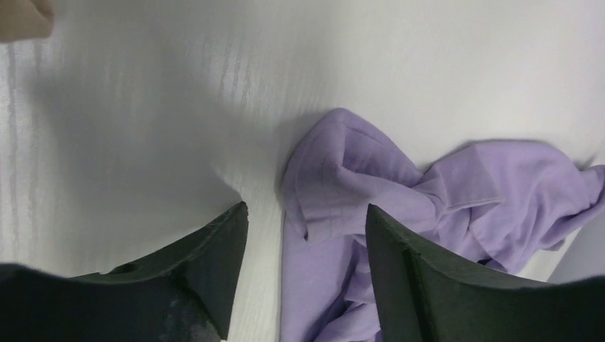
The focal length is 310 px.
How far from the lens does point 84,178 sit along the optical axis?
0.106 m

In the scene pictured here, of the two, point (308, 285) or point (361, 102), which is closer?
point (361, 102)

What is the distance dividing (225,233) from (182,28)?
71mm

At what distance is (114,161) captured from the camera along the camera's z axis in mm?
109

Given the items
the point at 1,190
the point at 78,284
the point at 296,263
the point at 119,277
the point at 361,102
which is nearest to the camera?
the point at 78,284

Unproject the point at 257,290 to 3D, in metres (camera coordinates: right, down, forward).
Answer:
(-0.030, 0.068, 0.179)

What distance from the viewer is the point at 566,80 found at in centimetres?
29.1

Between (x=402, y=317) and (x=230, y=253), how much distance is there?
2.40 inches

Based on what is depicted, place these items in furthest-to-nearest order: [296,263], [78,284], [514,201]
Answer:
[514,201] > [296,263] > [78,284]

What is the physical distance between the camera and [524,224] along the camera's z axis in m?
0.315

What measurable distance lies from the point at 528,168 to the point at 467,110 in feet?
0.430

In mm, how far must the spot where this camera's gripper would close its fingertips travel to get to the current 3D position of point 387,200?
41

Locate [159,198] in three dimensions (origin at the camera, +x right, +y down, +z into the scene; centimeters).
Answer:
(-6.0, 1.0, 12.4)

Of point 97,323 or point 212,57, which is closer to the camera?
point 97,323

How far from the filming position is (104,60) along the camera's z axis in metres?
0.096

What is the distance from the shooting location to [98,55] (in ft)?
0.310

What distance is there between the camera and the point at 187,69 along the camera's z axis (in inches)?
4.33

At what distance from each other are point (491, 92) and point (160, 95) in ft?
0.738

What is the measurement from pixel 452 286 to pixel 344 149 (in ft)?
0.365

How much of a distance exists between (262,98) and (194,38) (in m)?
0.035

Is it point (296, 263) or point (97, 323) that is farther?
point (296, 263)

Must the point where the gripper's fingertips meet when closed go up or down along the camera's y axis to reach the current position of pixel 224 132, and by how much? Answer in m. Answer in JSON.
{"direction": "up", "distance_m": 0.035}

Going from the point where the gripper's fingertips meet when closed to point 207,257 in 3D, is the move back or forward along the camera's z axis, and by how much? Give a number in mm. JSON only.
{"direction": "back", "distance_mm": 64}

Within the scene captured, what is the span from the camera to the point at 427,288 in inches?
2.80

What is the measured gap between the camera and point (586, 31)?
269 mm

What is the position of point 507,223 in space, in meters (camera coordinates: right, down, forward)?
(0.193, 0.048, 0.295)

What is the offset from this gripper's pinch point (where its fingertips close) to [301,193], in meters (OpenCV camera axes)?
(-0.002, -0.008, 0.000)
